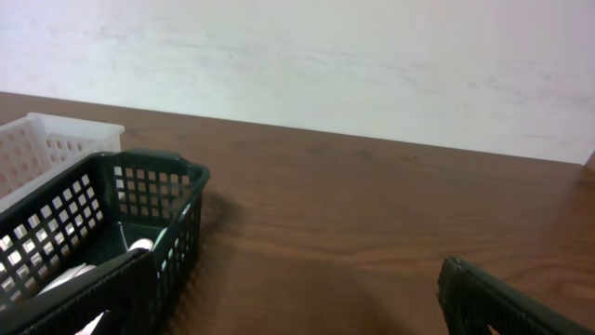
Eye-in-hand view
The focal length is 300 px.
Estimate how far the black basket located at x=125, y=194 sits to the left or right of the gripper tips. (in m) A rough figure will do.
Left 0.18 meters.
Find the depth of the black basket located at x=125, y=194. (in m) A rough figure will do.
0.32 meters.
